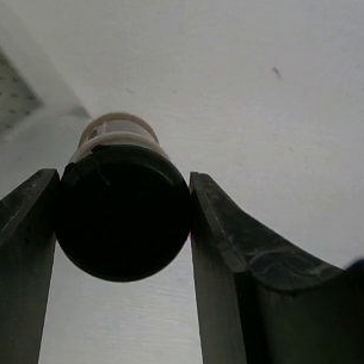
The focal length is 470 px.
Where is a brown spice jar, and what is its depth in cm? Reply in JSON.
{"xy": [123, 210], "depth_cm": 13.4}
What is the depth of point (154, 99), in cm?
39.6
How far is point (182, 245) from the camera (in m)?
0.138
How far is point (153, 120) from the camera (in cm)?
39.6
